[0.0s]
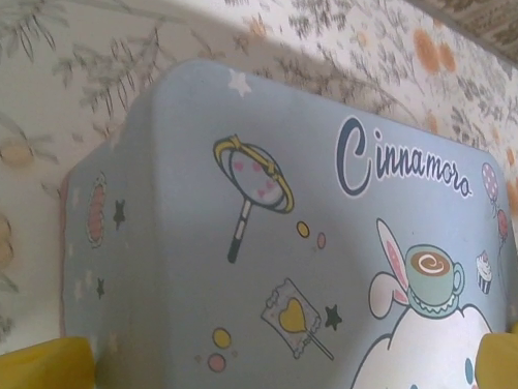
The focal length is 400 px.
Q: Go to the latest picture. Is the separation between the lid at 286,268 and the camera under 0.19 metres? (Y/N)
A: Y.
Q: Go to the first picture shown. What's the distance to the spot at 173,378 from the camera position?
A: 0.066 metres.
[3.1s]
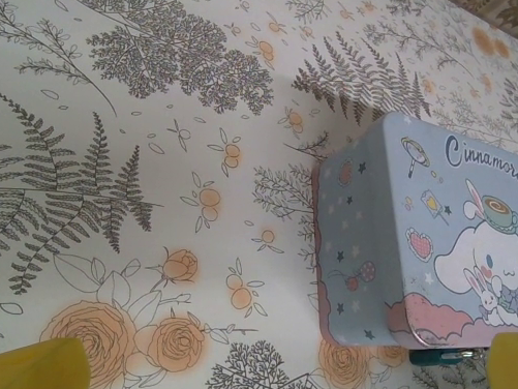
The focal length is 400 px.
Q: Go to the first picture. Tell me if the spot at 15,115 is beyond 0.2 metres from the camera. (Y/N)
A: N.
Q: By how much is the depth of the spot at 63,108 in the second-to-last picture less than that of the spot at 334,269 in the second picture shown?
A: 0.100 metres.
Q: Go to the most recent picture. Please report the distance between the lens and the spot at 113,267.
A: 0.202 metres.
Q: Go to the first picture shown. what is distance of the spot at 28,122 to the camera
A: 0.132 metres.
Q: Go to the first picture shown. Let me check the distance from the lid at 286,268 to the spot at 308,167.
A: 0.025 metres.
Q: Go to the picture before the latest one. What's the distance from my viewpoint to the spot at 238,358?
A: 0.074 metres.
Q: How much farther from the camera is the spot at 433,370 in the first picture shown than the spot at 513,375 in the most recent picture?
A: 0.032 metres.
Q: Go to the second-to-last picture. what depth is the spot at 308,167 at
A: 0.097 metres.
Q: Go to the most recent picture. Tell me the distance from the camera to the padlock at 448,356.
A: 0.241 metres.
